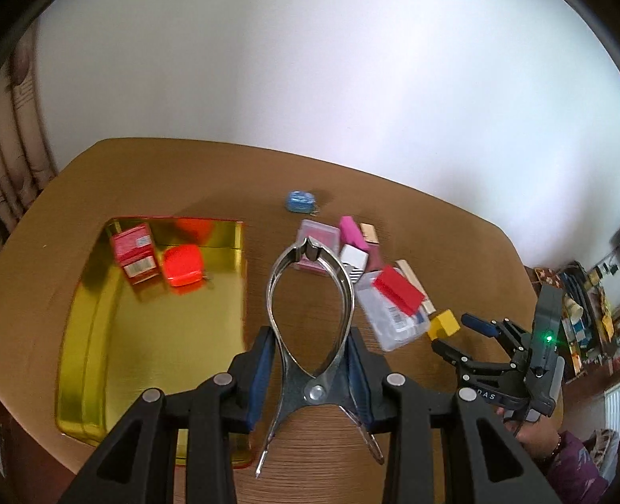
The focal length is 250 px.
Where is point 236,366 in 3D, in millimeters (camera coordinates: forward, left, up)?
(83, 28, -43)

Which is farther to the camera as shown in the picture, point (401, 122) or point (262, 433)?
point (401, 122)

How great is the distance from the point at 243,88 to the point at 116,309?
433 millimetres

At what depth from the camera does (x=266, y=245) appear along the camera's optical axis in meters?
0.331

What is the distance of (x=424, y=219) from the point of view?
47.0 cm

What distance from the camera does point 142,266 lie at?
0.761ft

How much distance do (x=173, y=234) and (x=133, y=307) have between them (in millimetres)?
103

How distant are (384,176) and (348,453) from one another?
52.6 centimetres

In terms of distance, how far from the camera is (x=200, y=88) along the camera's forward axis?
15.13 inches

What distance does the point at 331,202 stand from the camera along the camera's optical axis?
1.393ft

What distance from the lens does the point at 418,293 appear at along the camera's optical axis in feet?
0.874

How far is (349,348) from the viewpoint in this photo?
99 millimetres

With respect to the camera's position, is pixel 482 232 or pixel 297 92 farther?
pixel 482 232

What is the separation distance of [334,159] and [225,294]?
377 millimetres

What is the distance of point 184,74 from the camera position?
354 mm

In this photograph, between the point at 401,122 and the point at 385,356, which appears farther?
the point at 401,122

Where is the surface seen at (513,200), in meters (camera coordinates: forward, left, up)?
(0.501, -0.565, 0.151)
